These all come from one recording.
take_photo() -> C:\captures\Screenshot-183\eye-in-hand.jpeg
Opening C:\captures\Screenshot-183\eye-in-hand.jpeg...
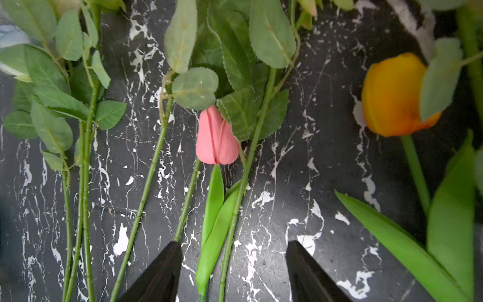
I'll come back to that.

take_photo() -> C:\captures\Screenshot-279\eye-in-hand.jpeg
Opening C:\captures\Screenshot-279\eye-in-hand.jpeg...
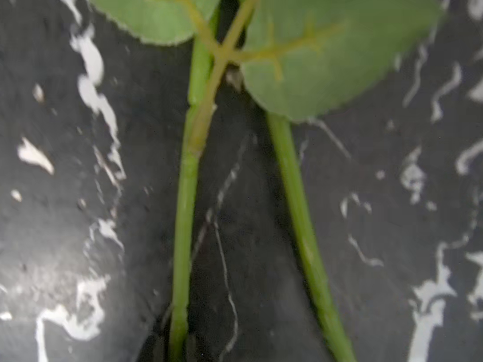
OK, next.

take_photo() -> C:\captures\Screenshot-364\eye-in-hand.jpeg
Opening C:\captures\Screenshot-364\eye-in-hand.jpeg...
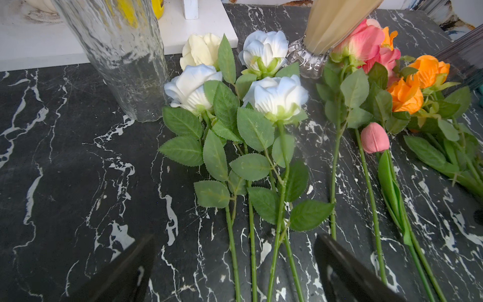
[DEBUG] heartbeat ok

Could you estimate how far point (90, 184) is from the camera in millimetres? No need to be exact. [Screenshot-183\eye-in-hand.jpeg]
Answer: 234 mm
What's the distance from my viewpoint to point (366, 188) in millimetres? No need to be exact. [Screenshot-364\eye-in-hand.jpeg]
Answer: 257 mm
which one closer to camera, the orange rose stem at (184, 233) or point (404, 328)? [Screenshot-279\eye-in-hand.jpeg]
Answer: the orange rose stem at (184, 233)
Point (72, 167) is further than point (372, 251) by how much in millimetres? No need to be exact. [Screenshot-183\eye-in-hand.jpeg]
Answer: 122 mm
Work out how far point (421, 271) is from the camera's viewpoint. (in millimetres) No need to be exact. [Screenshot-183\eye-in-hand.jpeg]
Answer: 108 mm
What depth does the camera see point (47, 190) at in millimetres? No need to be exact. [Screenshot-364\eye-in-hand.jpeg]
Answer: 190 mm
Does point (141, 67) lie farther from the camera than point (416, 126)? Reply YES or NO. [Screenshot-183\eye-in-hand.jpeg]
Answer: YES
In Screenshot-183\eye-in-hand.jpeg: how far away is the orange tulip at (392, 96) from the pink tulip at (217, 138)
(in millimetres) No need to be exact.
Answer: 109 mm
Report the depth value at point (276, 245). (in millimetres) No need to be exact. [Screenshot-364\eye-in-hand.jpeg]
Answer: 189 mm
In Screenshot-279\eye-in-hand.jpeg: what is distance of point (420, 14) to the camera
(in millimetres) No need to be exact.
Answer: 75 mm
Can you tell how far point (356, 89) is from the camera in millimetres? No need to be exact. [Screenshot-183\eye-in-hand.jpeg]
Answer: 128 mm
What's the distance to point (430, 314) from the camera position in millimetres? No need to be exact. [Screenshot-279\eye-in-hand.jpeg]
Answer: 95 mm
